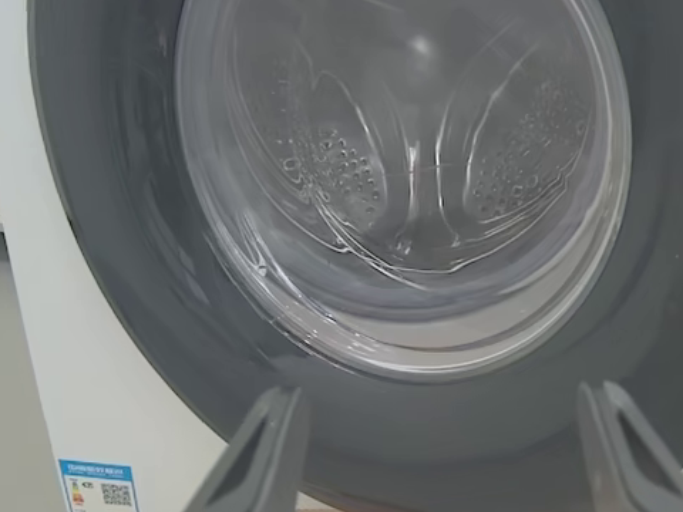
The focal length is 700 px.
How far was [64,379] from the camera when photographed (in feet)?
1.78

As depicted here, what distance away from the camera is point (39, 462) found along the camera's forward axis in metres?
0.74

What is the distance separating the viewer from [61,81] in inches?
15.23

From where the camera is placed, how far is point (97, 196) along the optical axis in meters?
0.41
